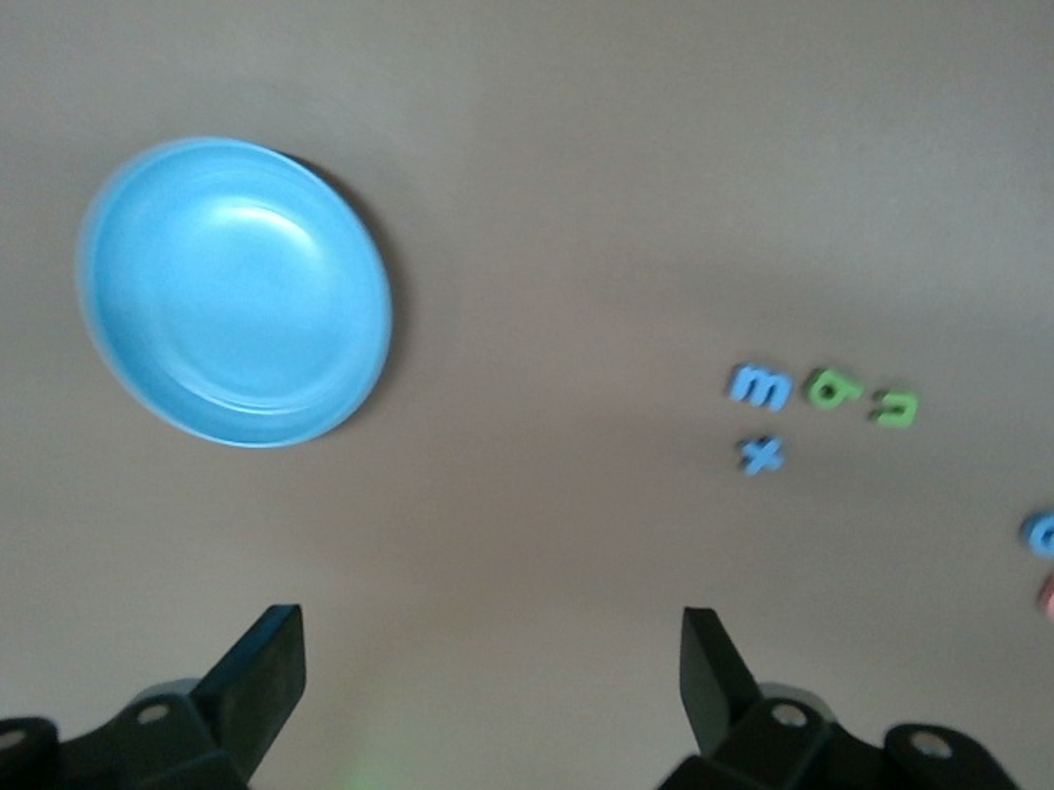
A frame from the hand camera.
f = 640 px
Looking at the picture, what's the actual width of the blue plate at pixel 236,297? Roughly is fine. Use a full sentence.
The width across the blue plate at pixel 236,297 works out to 20 cm.
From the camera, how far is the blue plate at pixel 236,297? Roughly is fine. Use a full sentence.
In camera coordinates, the blue plate at pixel 236,297 has a depth of 43 cm.
